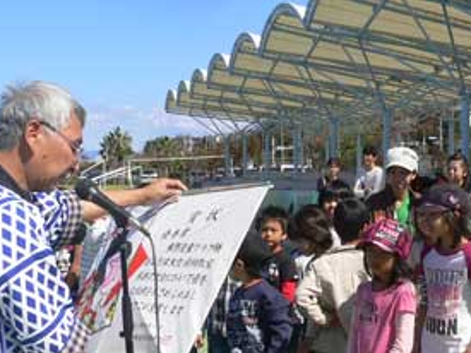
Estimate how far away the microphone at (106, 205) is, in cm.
254.4
